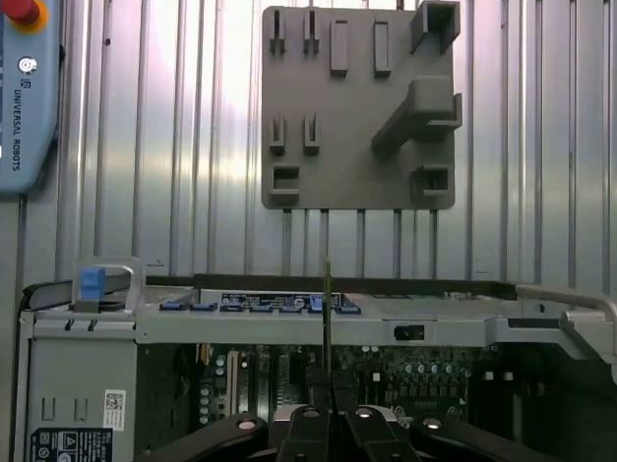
<question>depth of point (190, 27)
(Unit: inches) Reply in plain English.</question>
<answer>Looking through the camera, point (190, 27) is about 16.6 inches away.</answer>
<question>Point (504, 181) or point (18, 148): which one is farther away from the camera? Reply in plain English.</question>
<answer>Ranking point (504, 181) and point (18, 148) by depth, the farther comes out as point (504, 181).</answer>
<question>So how far away from us is point (339, 312) in this picture in inches? Reply in plain English.</question>
<answer>From the viewpoint of this photo, point (339, 312) is 10.6 inches away.</answer>
<question>What's the camera depth reading for point (227, 50) in inches? Reply in plain English.</question>
<answer>Measured from the camera, point (227, 50) is 16.6 inches away.</answer>
<question>How far does the camera sit from point (101, 37) in inches? Reply in plain English.</question>
<answer>The z-distance from the camera to point (101, 37) is 16.4 inches.</answer>
<question>How far back from the lens is point (284, 113) in inches? Reply in plain English.</question>
<answer>Point (284, 113) is at a depth of 16.3 inches.</answer>
<question>What is the true 3D distance from point (227, 50) to point (101, 37) in inches? Reply in plain English.</question>
<answer>Going straight from point (227, 50) to point (101, 37) covers 5.3 inches.</answer>
<question>Judging from the image, how far is point (504, 181) from point (190, 27) in inches? Reply in plain English.</question>
<answer>A string stretched from point (504, 181) to point (190, 27) would measure 15.1 inches.</answer>
